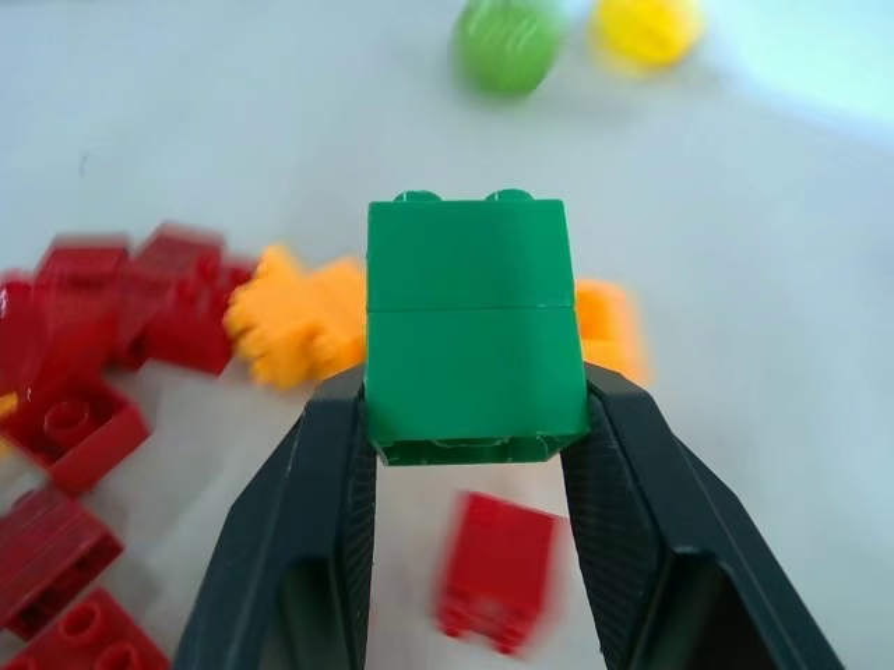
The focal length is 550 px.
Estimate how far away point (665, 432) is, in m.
0.071
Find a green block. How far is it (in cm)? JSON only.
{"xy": [472, 337], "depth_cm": 8.3}
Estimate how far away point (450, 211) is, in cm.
9.3
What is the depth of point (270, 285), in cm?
17.7
